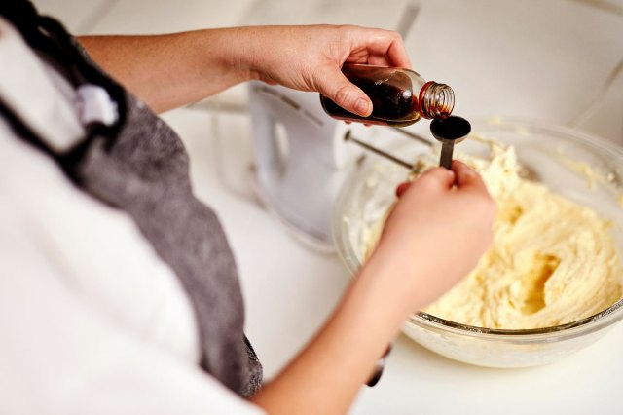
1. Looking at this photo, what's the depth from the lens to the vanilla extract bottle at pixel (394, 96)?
~29.6 inches
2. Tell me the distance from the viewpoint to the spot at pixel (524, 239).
~35.2 inches
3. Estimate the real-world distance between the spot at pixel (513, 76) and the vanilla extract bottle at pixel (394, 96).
~15.6 inches
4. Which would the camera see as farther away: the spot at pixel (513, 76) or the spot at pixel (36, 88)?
the spot at pixel (513, 76)
